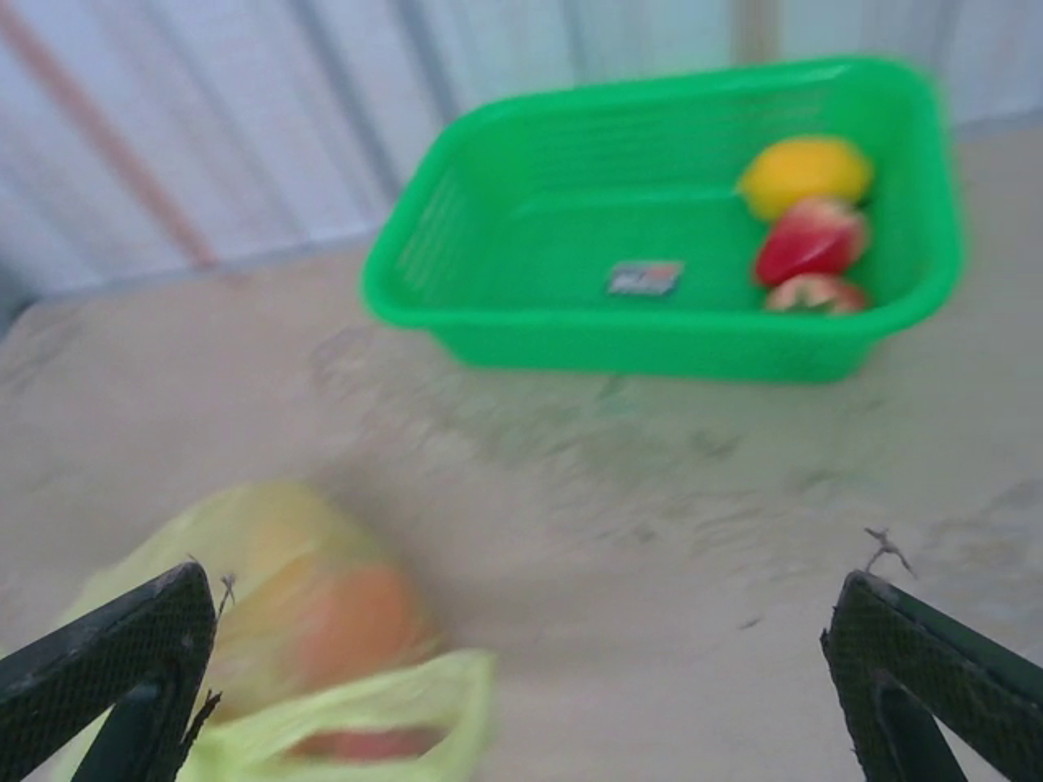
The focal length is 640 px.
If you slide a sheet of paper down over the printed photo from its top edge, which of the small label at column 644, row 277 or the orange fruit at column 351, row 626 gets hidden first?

the small label

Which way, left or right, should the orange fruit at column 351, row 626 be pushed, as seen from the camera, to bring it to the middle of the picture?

right

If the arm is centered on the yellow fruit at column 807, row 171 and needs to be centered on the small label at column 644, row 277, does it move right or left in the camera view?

left

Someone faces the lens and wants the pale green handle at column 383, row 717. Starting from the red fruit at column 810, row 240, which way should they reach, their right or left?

right

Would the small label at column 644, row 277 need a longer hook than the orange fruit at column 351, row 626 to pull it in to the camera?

yes

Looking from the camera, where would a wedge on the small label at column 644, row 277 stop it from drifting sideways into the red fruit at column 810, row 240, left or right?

right

